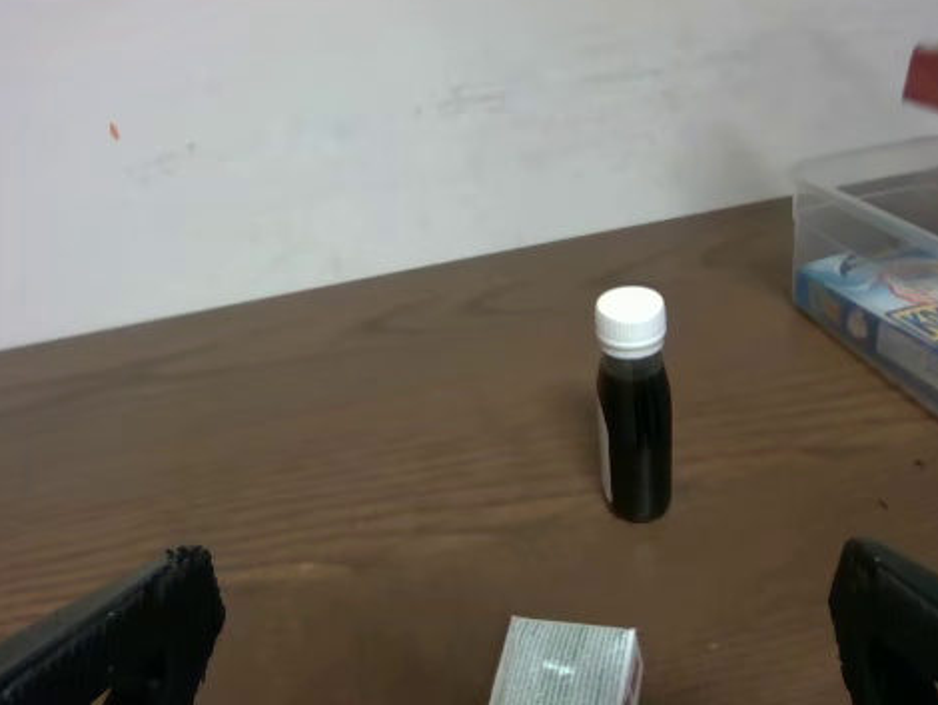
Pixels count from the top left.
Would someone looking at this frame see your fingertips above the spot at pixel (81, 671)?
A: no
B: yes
B
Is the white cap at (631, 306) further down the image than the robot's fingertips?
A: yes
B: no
B
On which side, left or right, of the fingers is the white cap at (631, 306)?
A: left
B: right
B
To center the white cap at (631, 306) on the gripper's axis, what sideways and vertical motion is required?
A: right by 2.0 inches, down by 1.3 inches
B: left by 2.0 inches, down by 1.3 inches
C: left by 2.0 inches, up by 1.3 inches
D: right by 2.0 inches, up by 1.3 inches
A
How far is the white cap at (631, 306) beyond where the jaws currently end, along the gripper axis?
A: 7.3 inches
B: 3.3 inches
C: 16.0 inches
A
